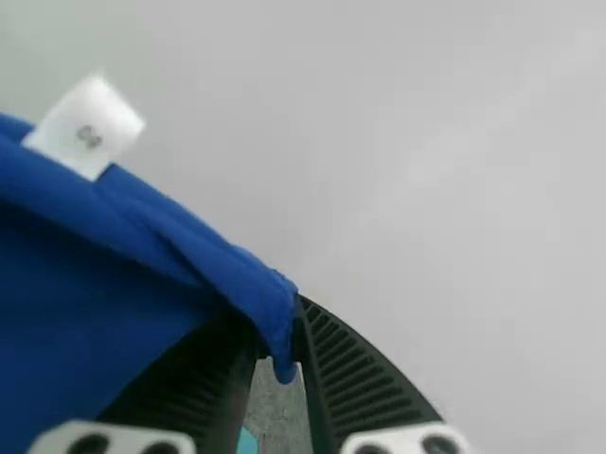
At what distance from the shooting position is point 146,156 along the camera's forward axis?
60.9 centimetres

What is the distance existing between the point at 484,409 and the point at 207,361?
2.126 ft

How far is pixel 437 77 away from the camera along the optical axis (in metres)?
0.599

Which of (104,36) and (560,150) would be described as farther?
(560,150)

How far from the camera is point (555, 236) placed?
597mm

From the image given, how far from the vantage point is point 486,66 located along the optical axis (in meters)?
0.596

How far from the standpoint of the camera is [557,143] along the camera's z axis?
1.954 feet

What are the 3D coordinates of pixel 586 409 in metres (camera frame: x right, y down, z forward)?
(0.366, 0.242, 0.567)

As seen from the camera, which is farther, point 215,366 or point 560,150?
point 560,150

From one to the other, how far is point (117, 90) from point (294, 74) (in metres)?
0.226

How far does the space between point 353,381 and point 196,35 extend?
1.725ft

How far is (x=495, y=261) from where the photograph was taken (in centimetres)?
63.4

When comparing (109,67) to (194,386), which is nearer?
(194,386)

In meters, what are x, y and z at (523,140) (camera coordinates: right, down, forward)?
(0.303, -0.125, 0.616)

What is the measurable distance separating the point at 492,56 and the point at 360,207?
297 mm

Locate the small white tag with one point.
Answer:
(85,128)

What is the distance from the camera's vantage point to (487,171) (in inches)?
25.18

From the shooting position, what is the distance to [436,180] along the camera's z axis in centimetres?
67.6
